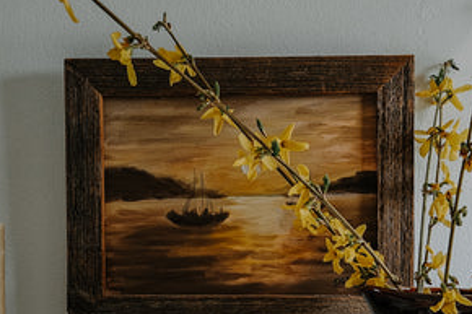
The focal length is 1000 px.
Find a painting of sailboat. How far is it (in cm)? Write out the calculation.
Location: (223, 199)
Opposite edges: (106, 218), (376, 166)
Size in pixels = sqrt((376 - 106)^2 + (218 - 166)^2) = 275 px
Physical size ≈ 27.2 cm
Distance from the camera = focal length * physical size / size in pixels = 1000 * 27.2 / 275 = 98.9 cm
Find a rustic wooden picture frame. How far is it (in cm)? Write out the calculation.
Location: (235, 82)
Opposite edges: (69, 235), (410, 140)
Size in pixels = sqrt((410 - 69)^2 + (235 - 140)^2) = 354 px
Physical size ≈ 34.8 cm
Distance from the camera = focal length * physical size / size in pixels = 1000 * 34.8 / 354 = 98.3 cm
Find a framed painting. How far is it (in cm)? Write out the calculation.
Location: (209, 205)
Opposite edges: (69, 231), (410, 150)
Size in pixels = sqrt((410 - 69)^2 + (231 - 150)^2) = 350 px
Physical size ≈ 34.7 cm
Distance from the camera = focal length * physical size / size in pixels = 1000 * 34.7 / 350 = 99.1 cm
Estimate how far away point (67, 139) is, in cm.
98.0
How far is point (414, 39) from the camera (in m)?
0.986
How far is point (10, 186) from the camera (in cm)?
100.4
